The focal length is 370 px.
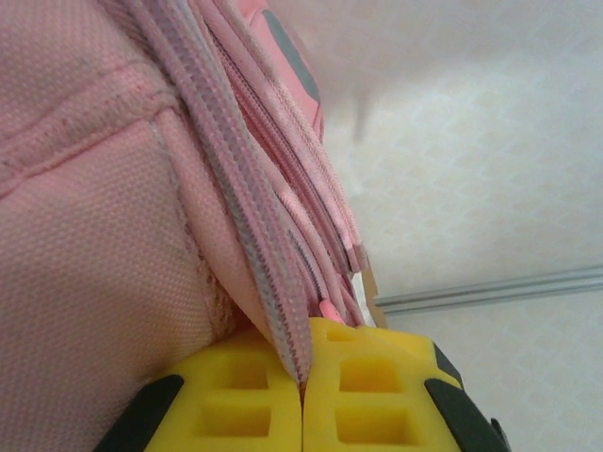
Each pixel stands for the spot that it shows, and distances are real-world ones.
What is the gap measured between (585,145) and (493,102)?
0.154 meters

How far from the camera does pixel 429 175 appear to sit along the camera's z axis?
1.865ft

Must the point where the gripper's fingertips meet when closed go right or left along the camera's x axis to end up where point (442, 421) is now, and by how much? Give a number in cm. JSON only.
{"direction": "right", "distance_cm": 2.0}

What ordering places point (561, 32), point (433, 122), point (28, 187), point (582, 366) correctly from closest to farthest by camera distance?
point (28, 187), point (561, 32), point (433, 122), point (582, 366)

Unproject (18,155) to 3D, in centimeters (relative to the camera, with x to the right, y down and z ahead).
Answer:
(-3.8, -0.9, 4.9)

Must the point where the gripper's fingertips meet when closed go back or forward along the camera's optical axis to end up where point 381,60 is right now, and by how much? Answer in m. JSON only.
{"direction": "forward", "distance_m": 0.343}

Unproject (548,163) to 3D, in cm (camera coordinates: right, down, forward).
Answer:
(35.7, -8.8, 52.4)

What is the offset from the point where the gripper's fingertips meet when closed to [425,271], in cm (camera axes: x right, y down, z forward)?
(26.2, 7.0, 67.8)

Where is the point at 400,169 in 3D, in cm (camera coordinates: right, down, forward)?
(15.4, -8.4, 56.6)

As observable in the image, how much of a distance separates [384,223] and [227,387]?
0.622m

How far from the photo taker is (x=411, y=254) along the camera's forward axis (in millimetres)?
731

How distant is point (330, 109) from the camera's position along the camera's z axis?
0.497 m

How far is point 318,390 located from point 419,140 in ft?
1.673

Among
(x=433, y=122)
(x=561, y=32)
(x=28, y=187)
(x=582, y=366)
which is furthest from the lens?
(x=582, y=366)

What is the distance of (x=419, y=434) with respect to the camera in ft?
0.169

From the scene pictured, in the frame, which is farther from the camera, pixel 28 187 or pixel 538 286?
pixel 538 286

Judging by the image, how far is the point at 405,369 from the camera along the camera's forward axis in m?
0.067

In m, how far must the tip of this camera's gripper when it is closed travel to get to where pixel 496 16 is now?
0.437

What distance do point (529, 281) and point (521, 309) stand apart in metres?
0.060

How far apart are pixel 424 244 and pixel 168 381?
0.691m

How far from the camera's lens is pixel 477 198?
1.945 feet

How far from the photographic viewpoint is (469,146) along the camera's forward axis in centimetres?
51.8

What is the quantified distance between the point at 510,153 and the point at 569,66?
0.129 meters

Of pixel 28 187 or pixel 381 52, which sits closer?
pixel 28 187

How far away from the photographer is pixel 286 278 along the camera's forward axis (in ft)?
0.215

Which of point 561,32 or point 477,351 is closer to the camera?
point 561,32

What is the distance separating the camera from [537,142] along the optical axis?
19.69 inches
